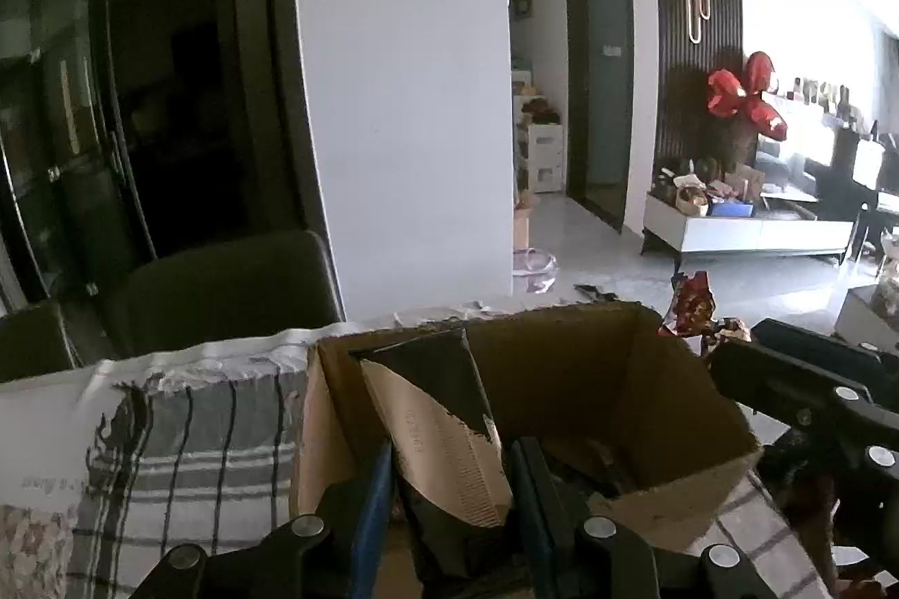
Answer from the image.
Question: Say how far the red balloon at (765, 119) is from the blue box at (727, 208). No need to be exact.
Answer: That's roughly 24 inches.

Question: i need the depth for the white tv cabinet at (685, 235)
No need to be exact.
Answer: I'd say 74 inches.

